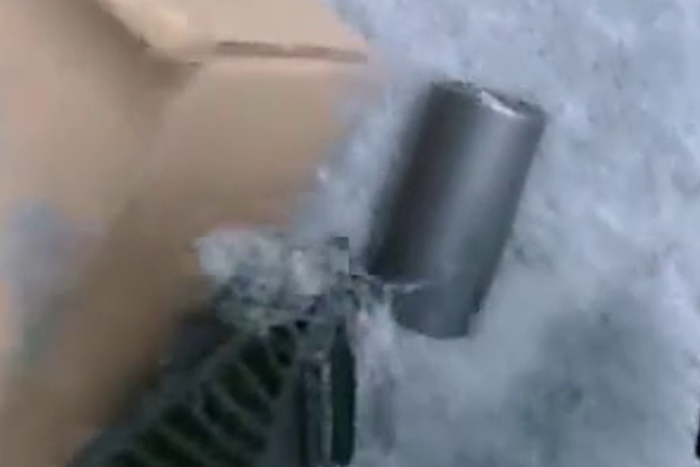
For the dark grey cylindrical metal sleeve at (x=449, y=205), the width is two centimetres.
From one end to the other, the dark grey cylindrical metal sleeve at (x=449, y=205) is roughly three centimetres.
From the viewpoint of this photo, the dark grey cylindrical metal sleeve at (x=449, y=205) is fifteen centimetres away.
